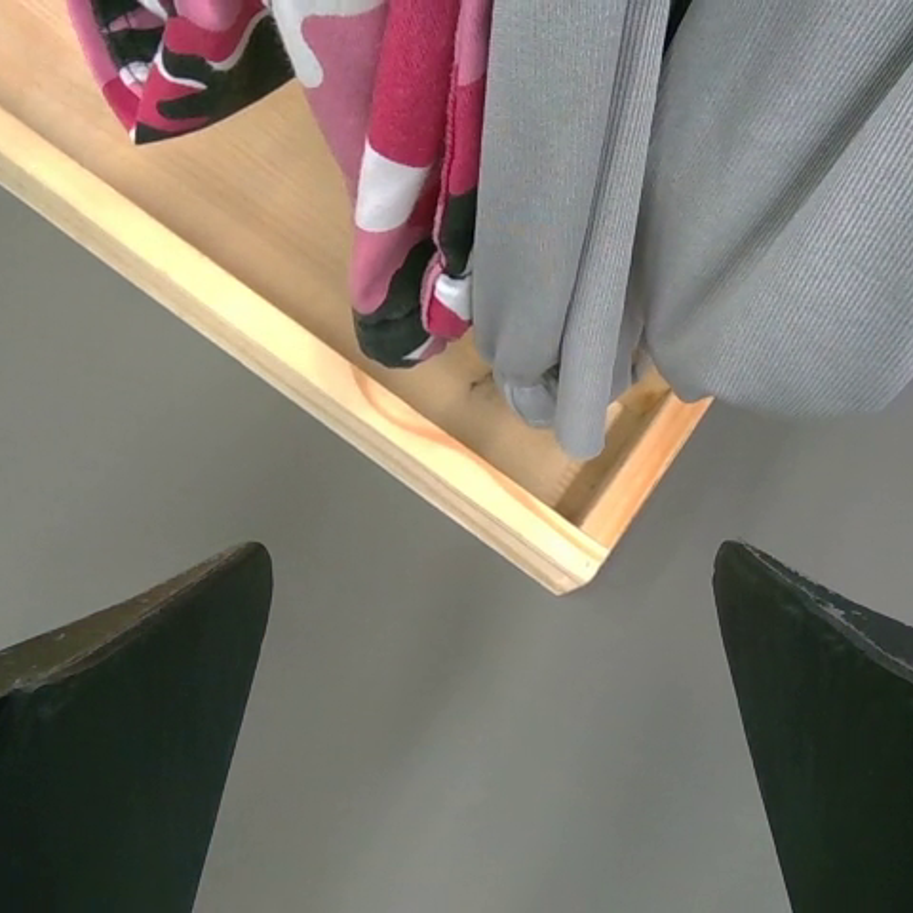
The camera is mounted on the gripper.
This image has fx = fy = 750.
(1) If I push the grey garment at <849, 151> from its left side, will it move toward the centre or away from the centre of the photo?
Solution: away from the centre
(2) The grey garment at <849, 151> lands on which side, right or left, if the image is flipped side-to-side?
Solution: left
